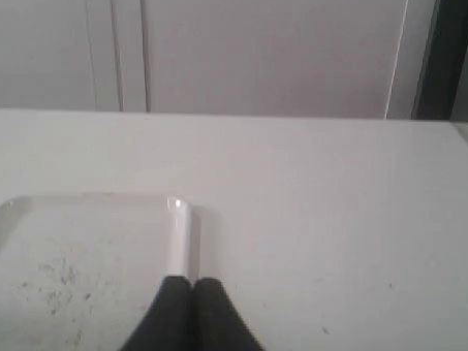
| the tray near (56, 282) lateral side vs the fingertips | Left |
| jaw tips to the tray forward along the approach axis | 26 centimetres |
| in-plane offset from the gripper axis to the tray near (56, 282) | Left: 11 centimetres; down: 15 centimetres |
